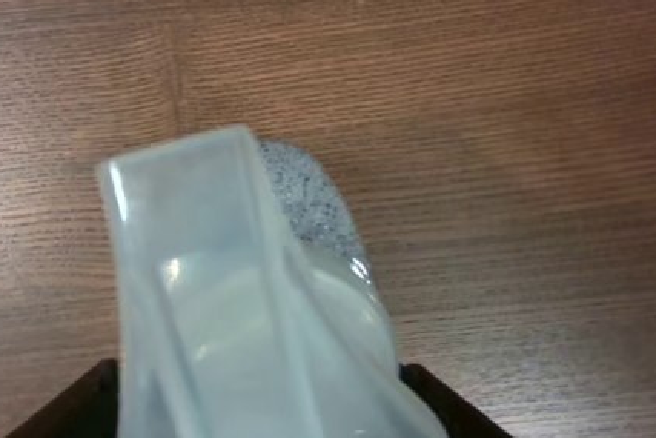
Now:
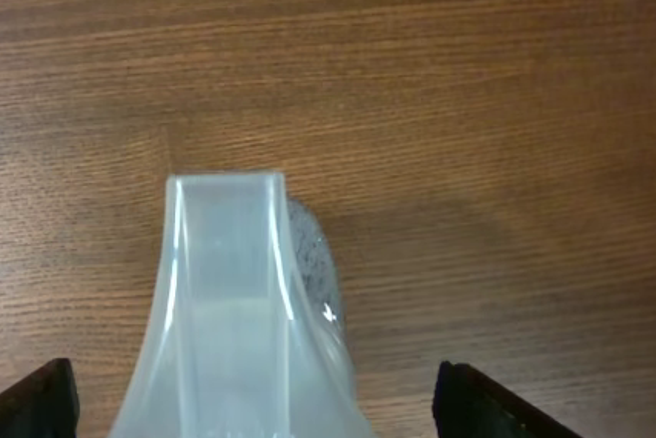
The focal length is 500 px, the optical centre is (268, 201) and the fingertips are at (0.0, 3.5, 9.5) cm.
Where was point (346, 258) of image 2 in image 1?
[362, 169]
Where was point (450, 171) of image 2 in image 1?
[478, 75]
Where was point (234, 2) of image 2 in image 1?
out of view
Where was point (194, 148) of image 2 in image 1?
[199, 48]
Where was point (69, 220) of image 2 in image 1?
[67, 126]
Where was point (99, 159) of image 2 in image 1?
[96, 59]
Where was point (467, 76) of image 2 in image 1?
out of view
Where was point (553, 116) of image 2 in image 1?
[594, 14]
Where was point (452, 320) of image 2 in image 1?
[471, 236]
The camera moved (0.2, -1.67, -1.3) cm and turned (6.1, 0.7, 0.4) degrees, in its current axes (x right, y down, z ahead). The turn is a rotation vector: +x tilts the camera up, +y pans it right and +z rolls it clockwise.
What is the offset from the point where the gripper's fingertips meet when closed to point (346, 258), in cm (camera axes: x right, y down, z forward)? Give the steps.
In image 1: (362, 169)
Lens distortion: small
Corrected for the turn = (362, 169) rotated by (-6.1, -0.7, -0.4) degrees = (356, 222)
Disparity in y = 222 - 258 = -36 px
Pixels from centre = 222 - 201 = 21 px
Depth = (focal length * move down - pixels from centre * move ahead) / disparity = (500 * (-1.67) - 21 * (-1.3)) / (-36) = (-835 - (-27.3)) / (-36) = -807.7 / (-36) = 22.4 cm
Right of the camera = (x - centre x) * depth / focal length = (346 - 268) * 22.4 / 500 = 3.5 cm
Down from the camera = (y - centre y) * depth / focal length = (258 - 201) * 22.4 / 500 = 2.6 cm
Offset = (right, down, depth) - fingertips = (3.5, 2.6, 22.4) - (0.0, 3.5, 9.5) = (3.5, -0.9, 12.9) cm
Between the fingers? no
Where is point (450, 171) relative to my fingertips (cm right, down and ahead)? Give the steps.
In image 1: (478, 75)
Lens distortion: small
Corrected for the turn = (478, 75) rotated by (-6.1, -0.7, -0.4) degrees = (466, 129)
Disparity in y = 129 - 171 = -42 px
Pixels from centre = 129 - 201 = -72 px
Depth = (focal length * move down - pixels from centre * move ahead) / disparity = (500 * (-1.67) - (-72) * (-1.3)) / (-42) = (-835 - 93.6) / (-42) = -928.6 / (-42) = 22.1 cm
Right of the camera = (x - centre x) * depth / focal length = (450 - 268) * 22.1 / 500 = 8.0 cm
Down from the camera = (y - centre y) * depth / focal length = (171 - 201) * 22.1 / 500 = -1.3 cm
Offset = (right, down, depth) - fingertips = (8.0, -1.3, 22.1) - (0.0, 3.5, 9.5) = (8.0, -4.8, 12.6) cm
Between the fingers? no
